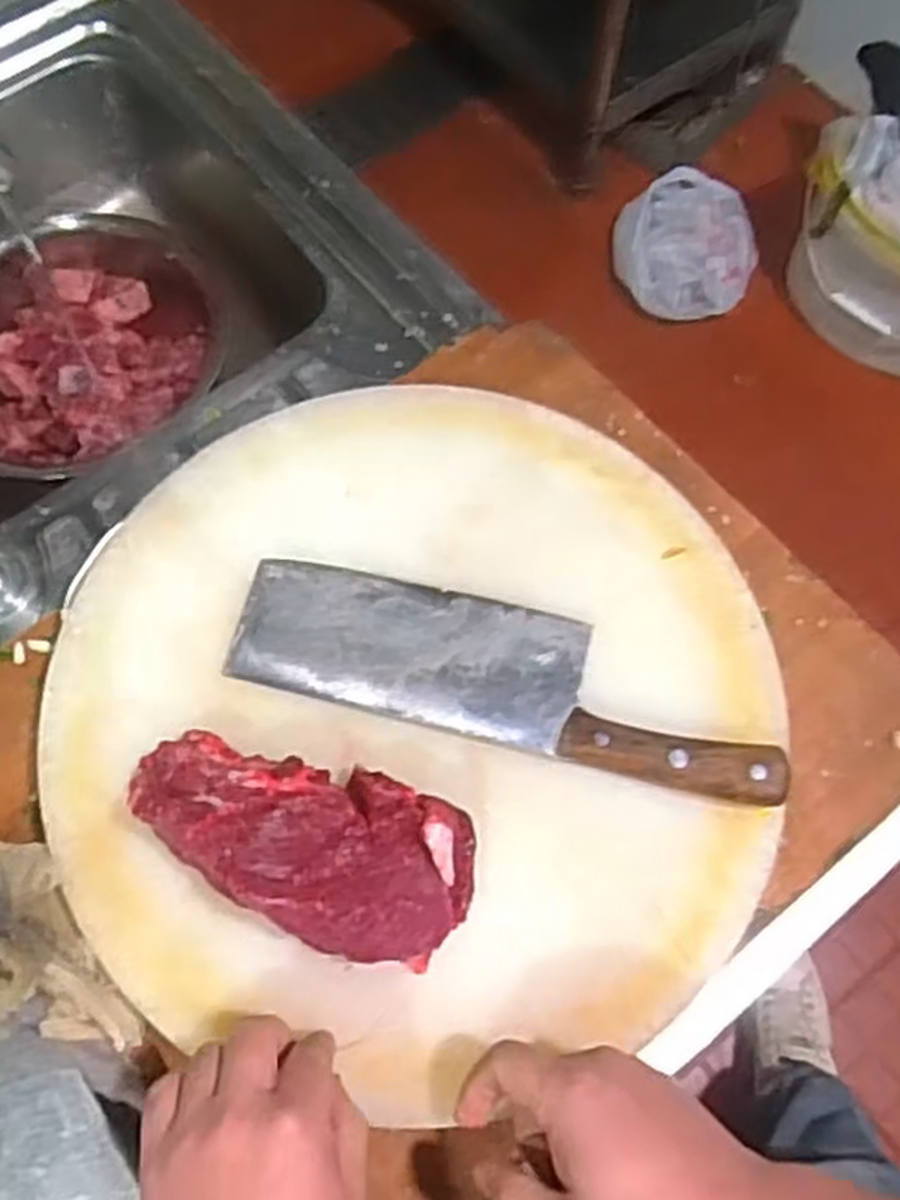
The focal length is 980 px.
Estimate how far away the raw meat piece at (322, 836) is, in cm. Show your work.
Endpoints: (127, 793), (472, 900)
True span ≈ 18.5 cm
Apparent span = √((472 - 127)² + (900 - 793)²) = 361 px
Depth = focal length × true span / apparent span = 980 × 18.5 / 361 = 50.2 cm
